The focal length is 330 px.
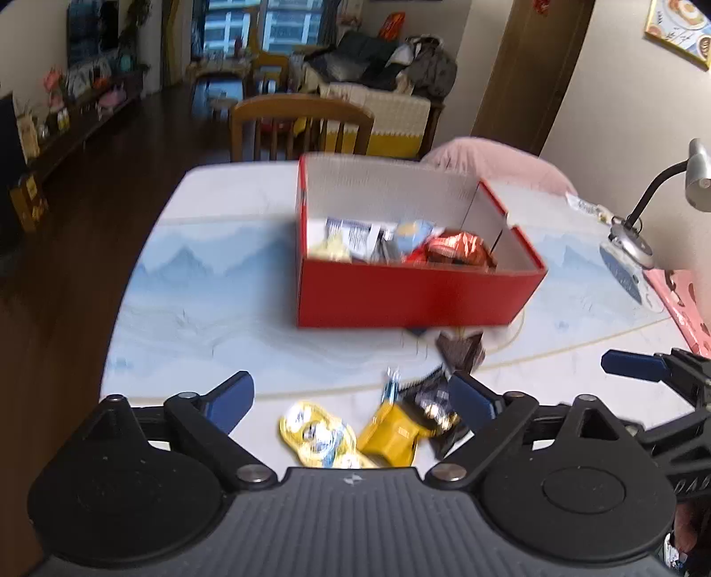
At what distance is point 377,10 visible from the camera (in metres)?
2.78

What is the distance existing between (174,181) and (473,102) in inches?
82.66

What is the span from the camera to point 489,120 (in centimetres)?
208.1

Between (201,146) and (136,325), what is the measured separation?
2.41 metres

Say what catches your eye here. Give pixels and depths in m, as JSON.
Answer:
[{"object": "desk lamp", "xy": [631, 243], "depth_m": 0.670}, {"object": "black packet", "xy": [433, 399], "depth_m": 0.297}, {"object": "red box", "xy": [413, 290], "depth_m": 0.327}, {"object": "blue mountain-print mat", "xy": [213, 284], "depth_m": 0.382}, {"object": "yellow-and-blue packet", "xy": [310, 432], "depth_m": 0.278}, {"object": "wooden chair", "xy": [302, 108], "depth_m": 0.896}]

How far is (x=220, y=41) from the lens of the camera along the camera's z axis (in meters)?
3.30

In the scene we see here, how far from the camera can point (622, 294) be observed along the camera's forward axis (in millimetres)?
536

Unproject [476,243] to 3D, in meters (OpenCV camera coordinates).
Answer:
(0.146, -0.062, 0.368)

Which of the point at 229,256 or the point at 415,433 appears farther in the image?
the point at 229,256

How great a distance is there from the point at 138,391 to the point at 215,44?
4974 millimetres

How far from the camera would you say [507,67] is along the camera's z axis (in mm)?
1743

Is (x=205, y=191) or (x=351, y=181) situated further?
(x=205, y=191)

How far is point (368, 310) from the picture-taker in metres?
0.35

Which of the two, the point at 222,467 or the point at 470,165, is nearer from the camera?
the point at 222,467

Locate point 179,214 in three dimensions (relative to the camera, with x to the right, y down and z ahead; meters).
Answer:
(-0.269, -0.128, 0.461)

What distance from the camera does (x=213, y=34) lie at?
126.04 inches

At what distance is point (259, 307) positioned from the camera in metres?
0.37

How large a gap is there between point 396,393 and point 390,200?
0.29 metres
